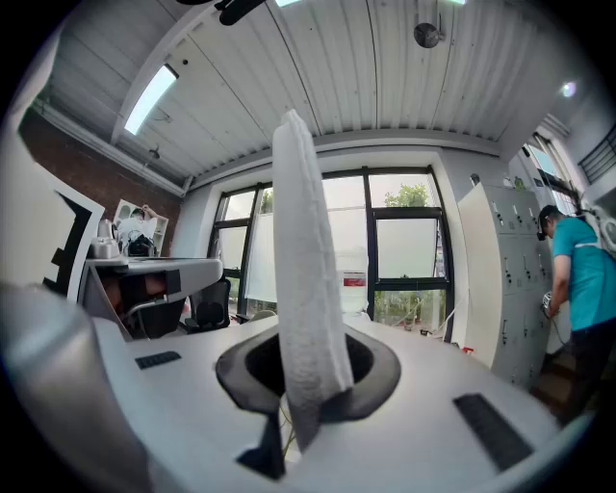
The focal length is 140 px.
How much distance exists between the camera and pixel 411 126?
4.109 ft

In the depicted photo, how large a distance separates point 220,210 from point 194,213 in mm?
500

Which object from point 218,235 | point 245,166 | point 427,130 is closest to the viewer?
point 427,130

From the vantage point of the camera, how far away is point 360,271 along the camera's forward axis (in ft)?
3.110

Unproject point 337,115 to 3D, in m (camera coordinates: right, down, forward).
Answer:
(0.280, -1.447, 1.311)

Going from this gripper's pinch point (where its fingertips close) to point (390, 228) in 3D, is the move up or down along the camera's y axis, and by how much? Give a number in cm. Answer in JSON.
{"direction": "up", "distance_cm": 22.2}

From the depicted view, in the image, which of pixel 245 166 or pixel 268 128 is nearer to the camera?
pixel 268 128

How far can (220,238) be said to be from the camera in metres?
2.344

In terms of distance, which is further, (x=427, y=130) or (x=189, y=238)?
(x=189, y=238)

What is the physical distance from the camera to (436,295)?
135.3 cm

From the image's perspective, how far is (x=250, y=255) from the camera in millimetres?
1998

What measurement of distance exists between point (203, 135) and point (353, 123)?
2.024 m

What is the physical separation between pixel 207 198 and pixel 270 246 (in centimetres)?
155.2

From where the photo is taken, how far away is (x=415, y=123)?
3.932ft

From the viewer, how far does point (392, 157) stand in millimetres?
1491

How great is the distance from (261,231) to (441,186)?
2.441 m

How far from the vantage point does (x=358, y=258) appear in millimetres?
959

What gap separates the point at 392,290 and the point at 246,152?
8.780ft

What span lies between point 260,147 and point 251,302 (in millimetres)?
2239

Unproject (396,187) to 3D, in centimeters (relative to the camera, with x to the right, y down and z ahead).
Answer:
(107.0, -71.6, 164.3)

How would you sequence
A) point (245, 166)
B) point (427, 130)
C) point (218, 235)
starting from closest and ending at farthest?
point (427, 130)
point (245, 166)
point (218, 235)

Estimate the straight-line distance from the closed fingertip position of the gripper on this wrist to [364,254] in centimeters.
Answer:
94.9

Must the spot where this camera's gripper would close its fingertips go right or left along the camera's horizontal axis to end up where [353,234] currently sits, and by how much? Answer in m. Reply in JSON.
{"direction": "right", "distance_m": 0.491}

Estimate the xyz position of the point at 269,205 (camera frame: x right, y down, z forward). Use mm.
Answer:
(-678, -586, 2171)

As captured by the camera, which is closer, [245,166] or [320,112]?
[320,112]

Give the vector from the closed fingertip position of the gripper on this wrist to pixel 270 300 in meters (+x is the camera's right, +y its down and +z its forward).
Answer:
(-0.540, 0.709, 1.690)

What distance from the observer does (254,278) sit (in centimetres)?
193.2
